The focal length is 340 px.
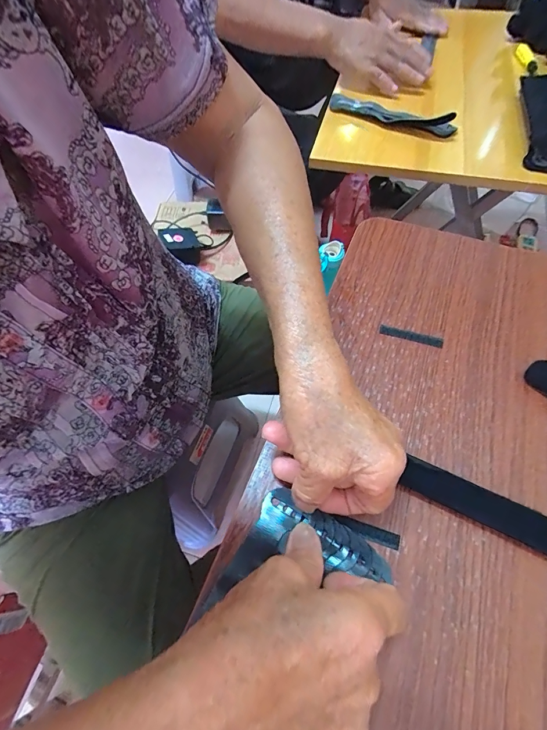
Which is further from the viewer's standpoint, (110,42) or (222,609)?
(110,42)

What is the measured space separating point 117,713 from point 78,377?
0.619 feet

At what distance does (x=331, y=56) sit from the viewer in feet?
1.900

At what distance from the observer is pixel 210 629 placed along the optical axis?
143 mm

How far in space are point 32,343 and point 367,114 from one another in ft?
1.966

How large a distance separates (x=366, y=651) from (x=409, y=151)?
1.961ft

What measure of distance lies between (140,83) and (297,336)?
0.166 m

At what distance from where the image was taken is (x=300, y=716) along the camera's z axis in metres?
0.135

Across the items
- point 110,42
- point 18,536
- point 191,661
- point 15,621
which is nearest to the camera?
point 191,661

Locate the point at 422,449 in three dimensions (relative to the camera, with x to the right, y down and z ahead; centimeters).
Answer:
(11.4, 6.4, 26.0)

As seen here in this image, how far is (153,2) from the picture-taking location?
174mm

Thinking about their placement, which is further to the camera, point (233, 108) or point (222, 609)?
point (233, 108)

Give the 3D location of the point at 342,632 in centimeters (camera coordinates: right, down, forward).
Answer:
(2.9, 11.4, 14.6)

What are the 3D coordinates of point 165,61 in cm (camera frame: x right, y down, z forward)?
(-5.9, -16.6, 18.7)

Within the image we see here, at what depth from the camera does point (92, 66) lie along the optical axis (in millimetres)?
176

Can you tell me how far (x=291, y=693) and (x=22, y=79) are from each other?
0.285m

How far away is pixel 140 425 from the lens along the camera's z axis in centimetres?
29.4

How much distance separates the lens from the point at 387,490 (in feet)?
0.626

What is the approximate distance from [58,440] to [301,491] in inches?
7.60

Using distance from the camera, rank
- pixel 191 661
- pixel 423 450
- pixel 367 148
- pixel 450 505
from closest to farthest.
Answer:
pixel 191 661 < pixel 450 505 < pixel 423 450 < pixel 367 148

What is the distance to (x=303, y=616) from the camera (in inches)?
5.86

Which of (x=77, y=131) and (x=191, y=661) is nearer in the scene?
(x=191, y=661)

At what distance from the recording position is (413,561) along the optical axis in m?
0.224
